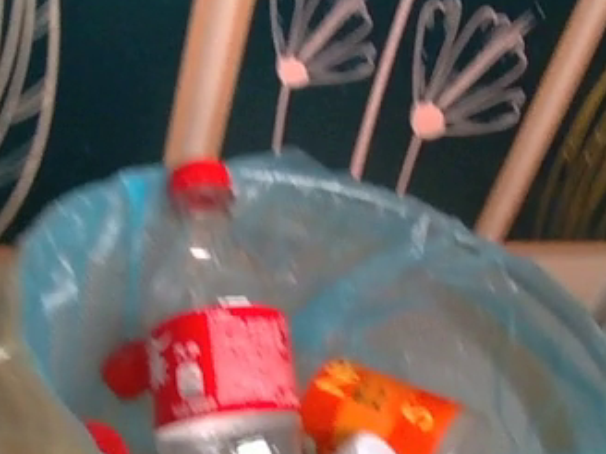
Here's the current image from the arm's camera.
What depth does the camera see pixel (464,329) at? [centimetres] 39.1 centimeters
Say the depth of pixel (300,449). [centimetres] 31.1 centimeters
Compute the depth of pixel (213,8) in camera coordinates. [centimetres] 52.6 centimeters
Is the distance from the camera to pixel (412,327) smaller than the distance from the camera to pixel (531,333)? Write 1 for yes and 0 for no. 0
Tell me if pixel (8,216) is nearer to the camera than 30 centimeters. Write 1 for yes and 0 for no. 0
How far is pixel (47,447) from where the picture was taken? [centimetres] 20.1 centimeters
